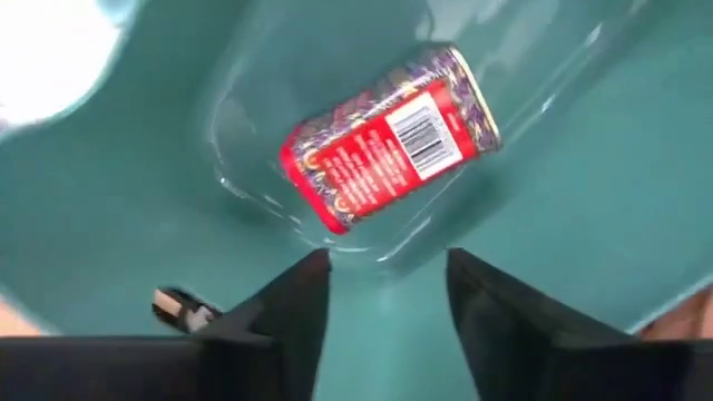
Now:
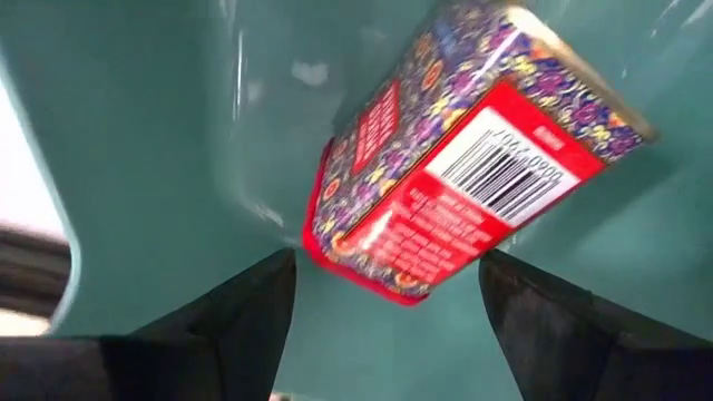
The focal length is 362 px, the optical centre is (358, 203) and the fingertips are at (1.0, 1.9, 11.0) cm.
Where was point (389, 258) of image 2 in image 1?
[338, 180]
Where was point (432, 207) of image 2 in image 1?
[380, 147]
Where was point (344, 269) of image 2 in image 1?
[305, 180]
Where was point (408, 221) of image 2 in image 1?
[361, 152]
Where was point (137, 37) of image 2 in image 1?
out of view
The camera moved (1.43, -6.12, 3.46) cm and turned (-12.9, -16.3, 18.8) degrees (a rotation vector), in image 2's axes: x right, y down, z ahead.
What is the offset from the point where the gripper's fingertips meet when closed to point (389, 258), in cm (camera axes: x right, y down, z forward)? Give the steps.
Match in image 1: (338, 180)
Lens distortion: small
With the camera's turn undone = (338, 180) rotated by (12.9, 16.3, -18.8) degrees = (421, 86)
Shift in y = 86 - 258 = -172 px
Pixels from centre = 86 - 203 = -117 px
Depth = (focal length * move down - pixels from centre * move ahead) / shift = (362 * (-6.12) - (-117) * 3.46) / (-172) = (-2215.44 - (-404.82)) / (-172) = -1810.62 / (-172) = 10.5 cm
Right of the camera = (x - centre x) * depth / focal length = (389 - 358) * 10.5 / 362 = 0.9 cm
Down from the camera = (y - centre y) * depth / focal length = (258 - 203) * 10.5 / 362 = 1.6 cm
Offset = (right, down, depth) - fingertips = (0.9, 1.6, 10.5) - (1.0, 1.9, 11.0) = (-0.1, -0.3, -0.5) cm
Between the fingers? yes
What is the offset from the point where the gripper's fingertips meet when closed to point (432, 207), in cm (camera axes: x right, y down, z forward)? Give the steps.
Match in image 1: (380, 147)
Lens distortion: small
With the camera's turn undone = (380, 147) rotated by (12.9, 16.3, -18.8) degrees = (455, 31)
Shift in y = 31 - 207 = -176 px
Pixels from centre = 31 - 203 = -172 px
Depth = (focal length * move down - pixels from centre * move ahead) / shift = (362 * (-6.12) - (-172) * 3.46) / (-176) = (-2215.44 - (-595.12)) / (-176) = -1620.32 / (-176) = 9.2 cm
Right of the camera = (x - centre x) * depth / focal length = (432 - 358) * 9.2 / 362 = 1.9 cm
Down from the camera = (y - centre y) * depth / focal length = (207 - 203) * 9.2 / 362 = 0.1 cm
Offset = (right, down, depth) - fingertips = (1.9, 0.1, 9.2) - (1.0, 1.9, 11.0) = (0.9, -1.8, -1.8) cm
Between the fingers? no
